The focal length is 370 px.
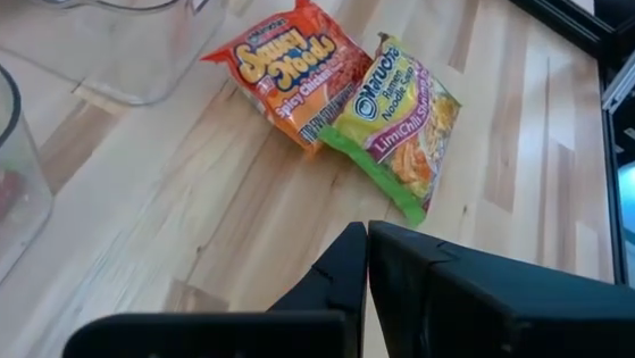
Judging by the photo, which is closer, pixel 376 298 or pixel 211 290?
pixel 376 298

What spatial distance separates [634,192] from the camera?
208.1 centimetres

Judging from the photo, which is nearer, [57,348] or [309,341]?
[309,341]

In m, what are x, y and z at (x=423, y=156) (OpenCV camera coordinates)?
(0.090, -0.019, 0.310)

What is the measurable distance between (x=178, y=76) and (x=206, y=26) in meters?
0.064

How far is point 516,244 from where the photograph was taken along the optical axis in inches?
13.96

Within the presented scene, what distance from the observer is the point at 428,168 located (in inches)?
12.23

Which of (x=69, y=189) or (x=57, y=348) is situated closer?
(x=57, y=348)

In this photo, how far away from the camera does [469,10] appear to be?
1.668ft

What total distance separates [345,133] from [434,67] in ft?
0.693

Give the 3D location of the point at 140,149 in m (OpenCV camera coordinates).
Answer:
(-0.128, -0.021, 0.271)

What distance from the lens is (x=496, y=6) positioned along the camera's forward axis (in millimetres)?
542

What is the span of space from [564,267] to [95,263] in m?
0.412

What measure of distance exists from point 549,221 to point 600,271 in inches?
2.96

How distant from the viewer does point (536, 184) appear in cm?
40.5

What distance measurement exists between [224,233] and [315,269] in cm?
20.4

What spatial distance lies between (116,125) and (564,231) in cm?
44.1

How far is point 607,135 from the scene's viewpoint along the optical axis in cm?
50.5

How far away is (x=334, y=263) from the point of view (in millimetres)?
76

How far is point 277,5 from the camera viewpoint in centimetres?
38.2

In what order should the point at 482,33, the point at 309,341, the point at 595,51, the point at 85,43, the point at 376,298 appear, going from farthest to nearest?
the point at 595,51 > the point at 482,33 > the point at 85,43 > the point at 376,298 > the point at 309,341

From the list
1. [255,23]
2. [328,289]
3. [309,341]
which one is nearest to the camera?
[309,341]

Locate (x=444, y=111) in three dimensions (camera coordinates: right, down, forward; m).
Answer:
(0.119, -0.063, 0.339)
